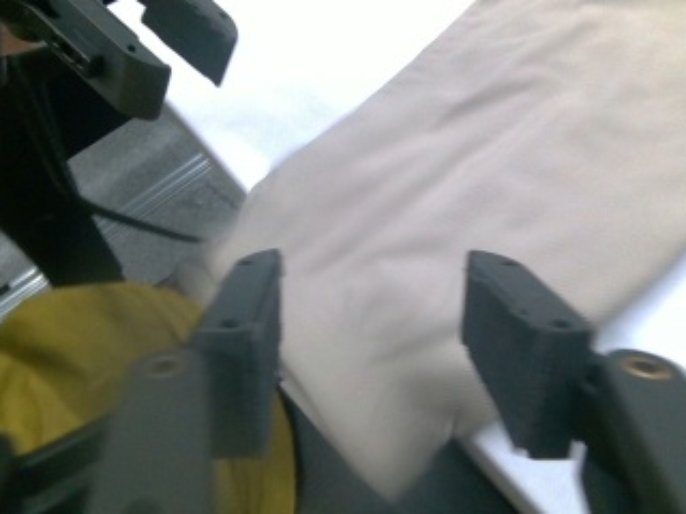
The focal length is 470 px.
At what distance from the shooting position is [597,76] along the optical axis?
23.1 centimetres

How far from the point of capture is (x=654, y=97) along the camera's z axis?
0.213 m

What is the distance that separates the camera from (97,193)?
1.424 m

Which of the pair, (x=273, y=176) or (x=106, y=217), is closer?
(x=273, y=176)

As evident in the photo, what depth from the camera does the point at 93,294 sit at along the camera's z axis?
0.328m

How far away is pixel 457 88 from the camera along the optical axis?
251 millimetres

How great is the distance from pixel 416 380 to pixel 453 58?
191 mm

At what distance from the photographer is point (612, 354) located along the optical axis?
0.068 metres

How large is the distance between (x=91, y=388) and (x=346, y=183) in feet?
0.627

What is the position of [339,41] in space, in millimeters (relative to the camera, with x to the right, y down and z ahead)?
(-2, -143, 307)

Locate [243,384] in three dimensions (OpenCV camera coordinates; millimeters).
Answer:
(-15, 19, 69)

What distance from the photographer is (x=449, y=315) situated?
0.173 metres

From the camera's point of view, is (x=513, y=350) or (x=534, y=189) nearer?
(x=513, y=350)

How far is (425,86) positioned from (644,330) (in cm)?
16.6

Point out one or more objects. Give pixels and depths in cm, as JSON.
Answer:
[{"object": "cloth", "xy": [541, 138], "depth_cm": 21.5}]

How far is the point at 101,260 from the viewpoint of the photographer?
45.4 centimetres

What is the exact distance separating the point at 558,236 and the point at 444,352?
0.066 metres
